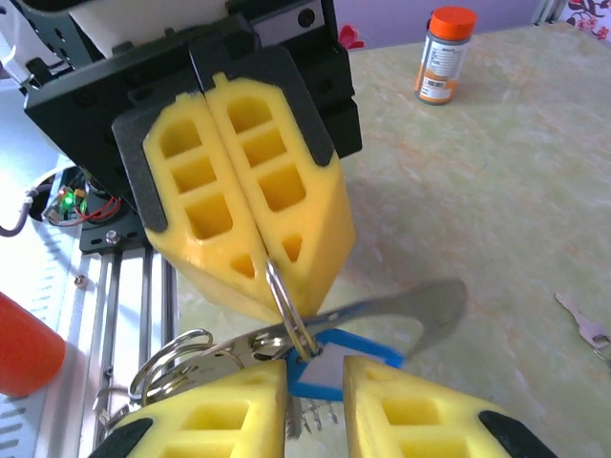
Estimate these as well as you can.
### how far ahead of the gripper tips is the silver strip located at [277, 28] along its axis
Something like 2.8 in.

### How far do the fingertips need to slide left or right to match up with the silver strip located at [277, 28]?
Looks like 0.5 in to the left.

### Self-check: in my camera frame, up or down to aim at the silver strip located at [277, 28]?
Go up.

